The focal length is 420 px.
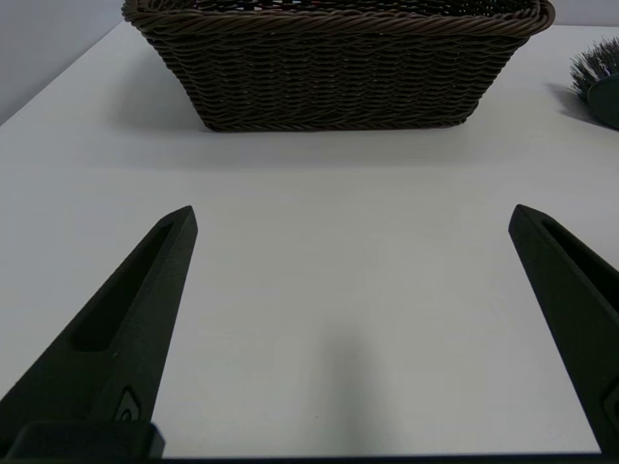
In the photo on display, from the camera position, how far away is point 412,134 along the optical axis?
0.358 metres

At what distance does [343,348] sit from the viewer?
0.674 ft

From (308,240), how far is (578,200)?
19.7 cm

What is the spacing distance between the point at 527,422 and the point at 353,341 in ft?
0.278

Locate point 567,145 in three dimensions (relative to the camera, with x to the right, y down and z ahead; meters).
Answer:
(0.219, -0.073, 0.342)

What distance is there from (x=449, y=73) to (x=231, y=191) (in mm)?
187

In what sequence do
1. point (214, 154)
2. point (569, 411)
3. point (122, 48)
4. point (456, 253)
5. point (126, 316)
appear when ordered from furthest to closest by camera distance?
point (122, 48), point (214, 154), point (456, 253), point (569, 411), point (126, 316)

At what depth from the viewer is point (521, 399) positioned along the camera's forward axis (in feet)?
0.599

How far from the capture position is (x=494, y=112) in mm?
387

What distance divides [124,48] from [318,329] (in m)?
0.482

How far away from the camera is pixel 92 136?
36.5cm

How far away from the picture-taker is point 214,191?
0.994 feet

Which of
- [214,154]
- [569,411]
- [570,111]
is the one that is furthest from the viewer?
[570,111]

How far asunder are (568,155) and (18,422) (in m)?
0.380

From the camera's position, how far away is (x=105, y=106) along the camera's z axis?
1.346 ft

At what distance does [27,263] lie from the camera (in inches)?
10.01

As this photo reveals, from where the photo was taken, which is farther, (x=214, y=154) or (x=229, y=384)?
(x=214, y=154)

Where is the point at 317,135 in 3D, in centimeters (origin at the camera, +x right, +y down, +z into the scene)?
(0.7, -8.3, 35.9)

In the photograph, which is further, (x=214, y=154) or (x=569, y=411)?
(x=214, y=154)

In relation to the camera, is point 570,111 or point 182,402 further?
point 570,111

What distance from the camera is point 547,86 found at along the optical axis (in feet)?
1.414

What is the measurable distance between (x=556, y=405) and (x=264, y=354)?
13.7 centimetres

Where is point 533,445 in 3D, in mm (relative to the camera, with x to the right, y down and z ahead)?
(94, 90, 168)
